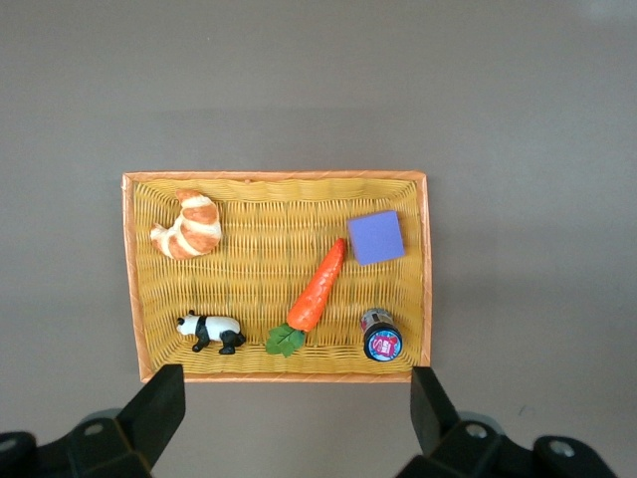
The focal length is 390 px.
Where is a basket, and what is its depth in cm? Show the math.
Pixel: (284, 219)
Edges: (128, 276), (430, 276)
Apparent size = 430 − 128 = 302 px
Physical size ≈ 39.5 cm
Distance = focal length × physical size / apparent size = 390 × 39.5 / 302 = 51.0 cm
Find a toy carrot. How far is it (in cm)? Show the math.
Pixel: (286, 339)
Edges: (274, 354), (344, 259)
Apparent size = √((344 − 274)² + (354 − 259)²) = 118 px
Physical size ≈ 16.1 cm
Distance = focal length × physical size / apparent size = 390 × 16.1 / 118 = 53.2 cm
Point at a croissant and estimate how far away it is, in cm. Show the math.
Pixel: (193, 236)
Edges: (170, 257), (209, 199)
Apparent size = √((209 − 170)² + (257 − 199)²) = 70 px
Physical size ≈ 9.5 cm
Distance = focal length × physical size / apparent size = 390 × 9.5 / 70 = 52.9 cm
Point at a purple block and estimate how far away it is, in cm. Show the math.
Pixel: (374, 233)
Edges: (352, 243), (400, 232)
Apparent size = √((400 − 352)² + (243 − 232)²) = 49 px
Physical size ≈ 6.4 cm
Distance = focal length × physical size / apparent size = 390 × 6.4 / 49 = 50.9 cm
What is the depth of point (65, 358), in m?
0.579
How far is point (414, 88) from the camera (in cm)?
54.5
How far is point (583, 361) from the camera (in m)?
0.586
